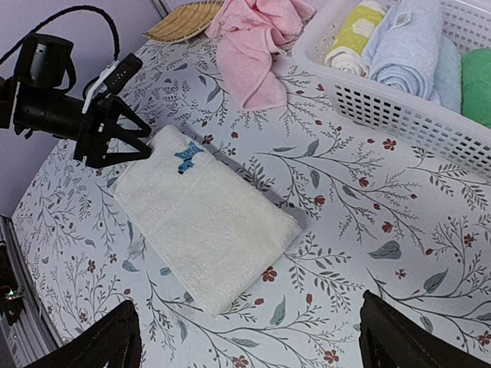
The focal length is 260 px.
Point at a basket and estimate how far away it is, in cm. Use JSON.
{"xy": [430, 126], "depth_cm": 19.9}
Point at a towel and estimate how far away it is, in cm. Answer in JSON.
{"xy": [217, 231], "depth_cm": 27.2}
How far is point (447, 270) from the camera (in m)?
0.195
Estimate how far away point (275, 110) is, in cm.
34.4
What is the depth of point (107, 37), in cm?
54.6
